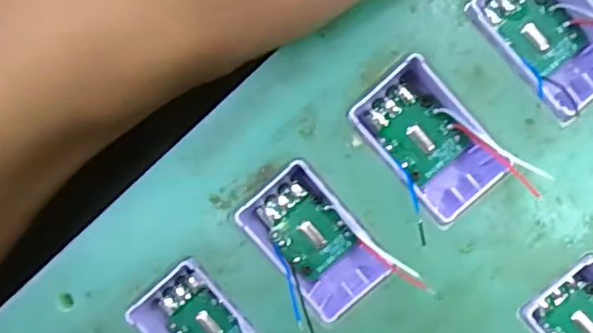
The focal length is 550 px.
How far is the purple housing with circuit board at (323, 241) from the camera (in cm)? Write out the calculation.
Edge pixels: (265, 186), (362, 298)
Real size ≈ 3.2 cm
Size in pixels = sqrt((362 - 265)^2 + (298 - 186)^2) = 148 px
Depth = focal length * real size / size in pixels = 550 * 3.2 / 148 = 11.9 cm
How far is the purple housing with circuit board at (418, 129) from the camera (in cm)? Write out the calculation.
Edge pixels: (379, 82), (478, 199)
Real size ≈ 3.3 cm
Size in pixels = sqrt((478 - 379)^2 + (199 - 82)^2) = 153 px
Depth = focal length * real size / size in pixels = 550 * 3.3 / 153 = 11.9 cm
